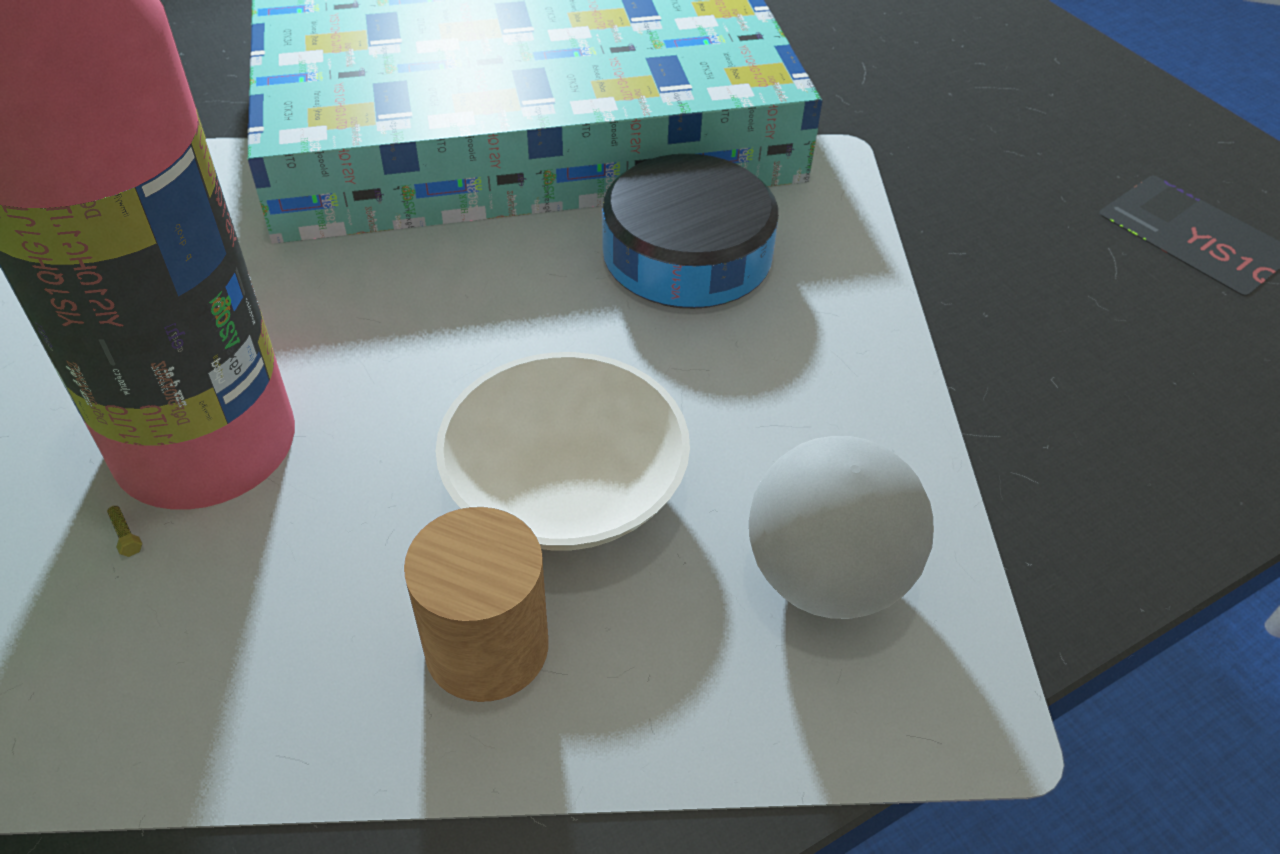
From the viewpoint of this photo, the cylinder near 479,602 is 35.2 centimetres away.
From the viewpoint of this photo, the surface at 664,146 is 55.8 centimetres away.
From the viewpoint of this photo, the box near 507,105 is 54.7 centimetres away.
From the viewpoint of this photo, the card near 1197,234 is 57.5 centimetres away.
From the viewpoint of this photo, the ball near 841,527 is 36.9 centimetres away.
